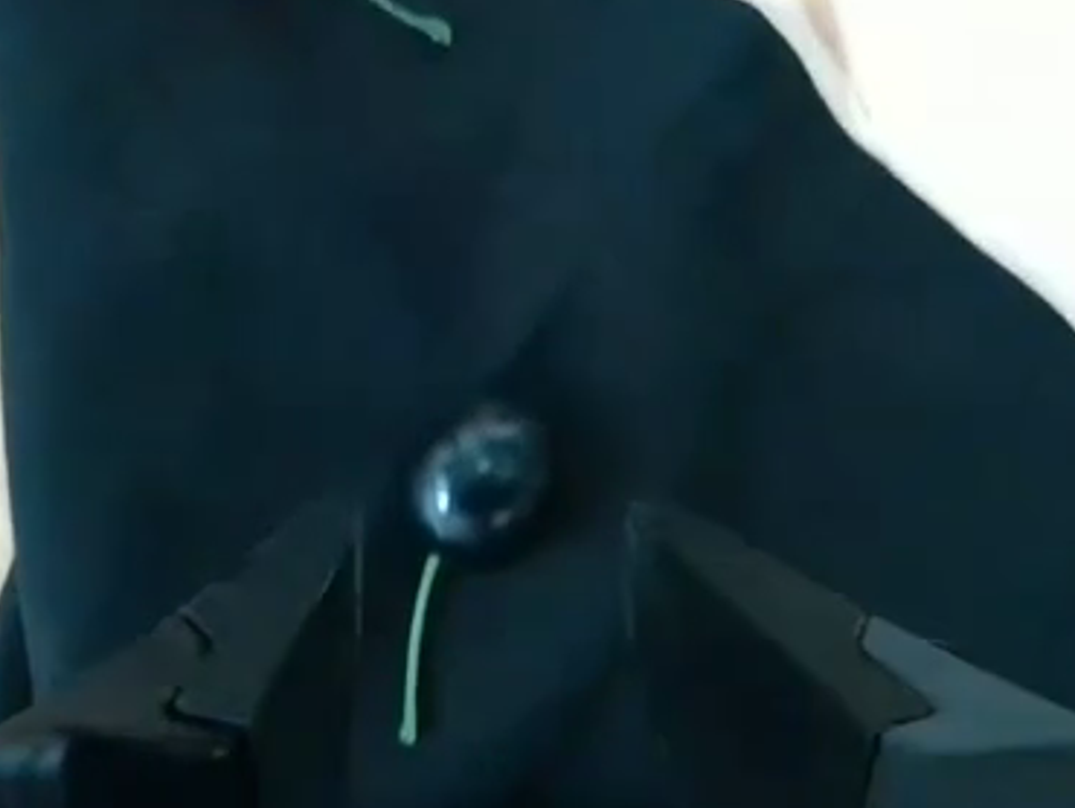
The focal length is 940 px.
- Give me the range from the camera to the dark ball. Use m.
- about 0.135 meters
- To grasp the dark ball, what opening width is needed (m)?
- about 0.022 meters
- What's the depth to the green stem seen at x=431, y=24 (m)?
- about 0.148 meters
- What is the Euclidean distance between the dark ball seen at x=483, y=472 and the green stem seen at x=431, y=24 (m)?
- about 0.071 meters
